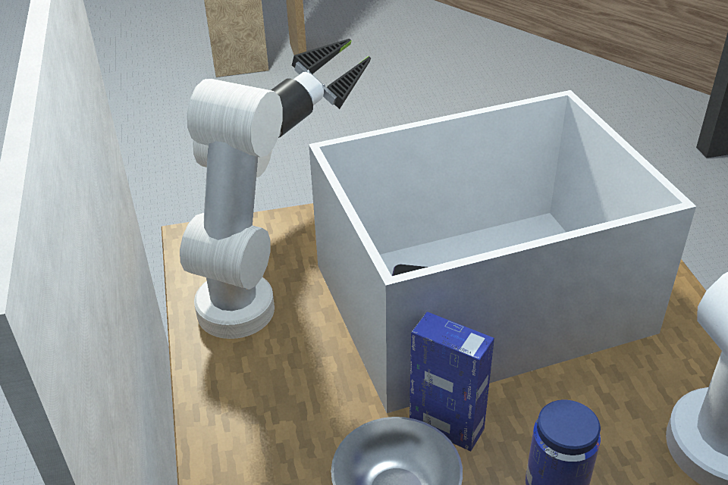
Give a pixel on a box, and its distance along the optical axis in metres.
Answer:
[450, 378], 0.960 metres

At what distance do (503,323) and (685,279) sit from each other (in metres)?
0.371

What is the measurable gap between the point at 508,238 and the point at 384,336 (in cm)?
40.8

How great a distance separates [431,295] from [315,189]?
0.291 metres

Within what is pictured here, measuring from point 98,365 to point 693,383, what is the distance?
74.0 centimetres

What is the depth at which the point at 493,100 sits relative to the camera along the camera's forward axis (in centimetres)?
336.5

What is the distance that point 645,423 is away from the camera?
1047mm

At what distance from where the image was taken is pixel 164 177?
9.861ft

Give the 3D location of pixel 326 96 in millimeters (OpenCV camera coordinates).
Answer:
(-61, -236, 1371)

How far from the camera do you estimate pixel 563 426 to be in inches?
35.56

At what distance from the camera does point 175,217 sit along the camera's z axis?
2829 millimetres

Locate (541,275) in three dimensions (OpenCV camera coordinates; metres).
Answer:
(0.211, 0.039, 1.006)

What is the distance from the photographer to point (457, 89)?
3.440 m

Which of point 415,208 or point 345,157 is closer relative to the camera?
point 345,157

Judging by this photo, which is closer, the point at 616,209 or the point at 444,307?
the point at 444,307

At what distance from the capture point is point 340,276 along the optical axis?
1145 millimetres

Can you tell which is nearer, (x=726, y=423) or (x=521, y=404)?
(x=726, y=423)

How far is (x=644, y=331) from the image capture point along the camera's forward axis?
114.9cm
